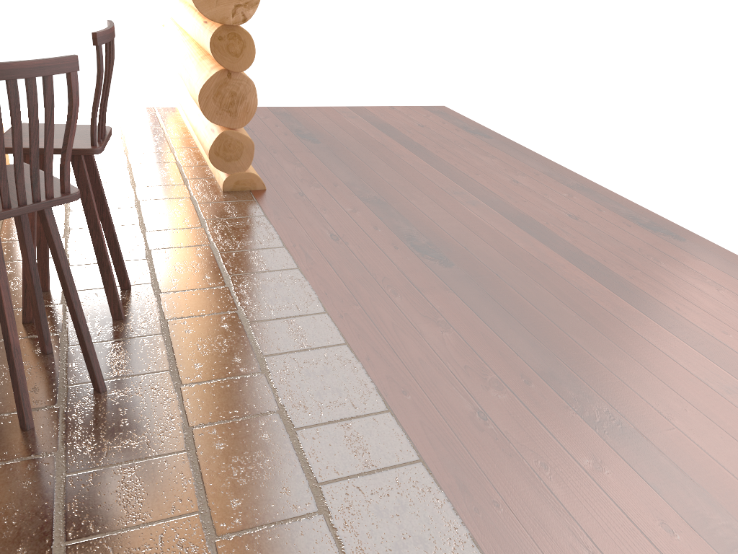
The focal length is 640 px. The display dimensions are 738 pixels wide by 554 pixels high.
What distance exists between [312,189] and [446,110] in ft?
11.3

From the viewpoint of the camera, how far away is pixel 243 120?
15.0ft

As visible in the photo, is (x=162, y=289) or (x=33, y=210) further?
(x=162, y=289)

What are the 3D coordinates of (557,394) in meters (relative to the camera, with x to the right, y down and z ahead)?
(0.84, 0.52, 2.86)

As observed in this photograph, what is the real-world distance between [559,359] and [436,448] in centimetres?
95

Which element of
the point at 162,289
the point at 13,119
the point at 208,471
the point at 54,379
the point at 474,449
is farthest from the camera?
the point at 162,289

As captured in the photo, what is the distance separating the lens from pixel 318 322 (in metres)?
3.23

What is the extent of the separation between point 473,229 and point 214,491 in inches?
112

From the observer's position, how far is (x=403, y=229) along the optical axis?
4388 mm

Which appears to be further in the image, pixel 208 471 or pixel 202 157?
pixel 202 157

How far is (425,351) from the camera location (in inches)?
121

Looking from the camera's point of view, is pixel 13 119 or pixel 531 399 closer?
pixel 13 119

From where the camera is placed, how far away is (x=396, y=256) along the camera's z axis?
4.00m

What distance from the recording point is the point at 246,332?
10.1ft

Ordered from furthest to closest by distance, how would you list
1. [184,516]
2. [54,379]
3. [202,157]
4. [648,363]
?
[202,157]
[648,363]
[54,379]
[184,516]

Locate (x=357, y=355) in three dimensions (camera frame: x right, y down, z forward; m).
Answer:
(-0.06, 0.37, 3.00)

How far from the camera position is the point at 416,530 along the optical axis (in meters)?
2.12

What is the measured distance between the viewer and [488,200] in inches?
199

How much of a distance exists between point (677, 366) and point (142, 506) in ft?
8.24

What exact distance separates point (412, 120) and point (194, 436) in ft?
18.0

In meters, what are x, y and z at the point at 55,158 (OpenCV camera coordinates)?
(-2.50, -0.94, 5.09)

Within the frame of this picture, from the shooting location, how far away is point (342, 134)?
6.44m

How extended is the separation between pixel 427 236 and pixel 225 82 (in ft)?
5.71
